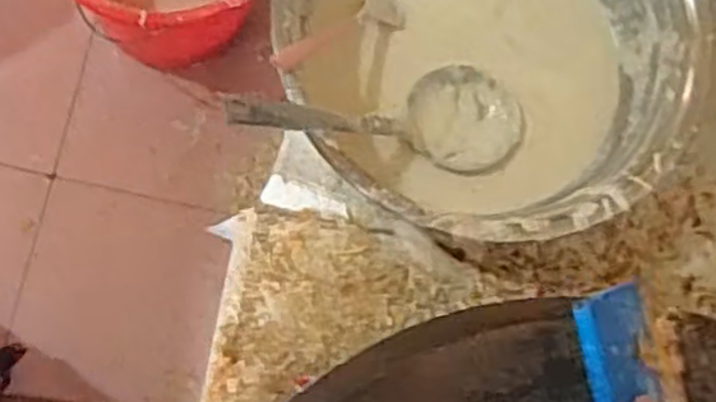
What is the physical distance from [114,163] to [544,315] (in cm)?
99.9

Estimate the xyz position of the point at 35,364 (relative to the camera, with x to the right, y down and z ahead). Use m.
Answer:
(-0.516, 0.264, 1.278)

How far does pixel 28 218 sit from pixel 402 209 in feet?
2.787

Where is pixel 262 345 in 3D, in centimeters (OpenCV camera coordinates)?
(-9.3, 13.8, 79.8)

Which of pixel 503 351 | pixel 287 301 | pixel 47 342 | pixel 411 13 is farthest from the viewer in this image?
pixel 47 342

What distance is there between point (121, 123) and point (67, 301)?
0.318m

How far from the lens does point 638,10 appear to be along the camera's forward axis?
2.847ft

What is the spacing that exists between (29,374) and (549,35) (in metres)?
0.921

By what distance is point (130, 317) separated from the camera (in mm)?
1333

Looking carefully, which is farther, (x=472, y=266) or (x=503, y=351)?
(x=472, y=266)

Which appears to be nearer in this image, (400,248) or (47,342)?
(400,248)

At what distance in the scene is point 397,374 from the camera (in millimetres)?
527

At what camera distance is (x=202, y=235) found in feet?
4.498

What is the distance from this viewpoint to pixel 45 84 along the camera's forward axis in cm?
137.1

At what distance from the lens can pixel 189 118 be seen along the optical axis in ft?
4.591

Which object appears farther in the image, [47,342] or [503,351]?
[47,342]

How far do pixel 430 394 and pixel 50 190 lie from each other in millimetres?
1012

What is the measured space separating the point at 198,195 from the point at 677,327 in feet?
3.147

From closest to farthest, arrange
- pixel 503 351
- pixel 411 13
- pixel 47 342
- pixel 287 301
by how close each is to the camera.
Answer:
pixel 503 351 < pixel 287 301 < pixel 411 13 < pixel 47 342

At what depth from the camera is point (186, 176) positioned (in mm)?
1389

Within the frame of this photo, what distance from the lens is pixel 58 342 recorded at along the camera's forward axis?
129.8 centimetres

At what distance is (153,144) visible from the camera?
1.392 metres

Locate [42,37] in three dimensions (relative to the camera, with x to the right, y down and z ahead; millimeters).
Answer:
(-550, -285, 1372)
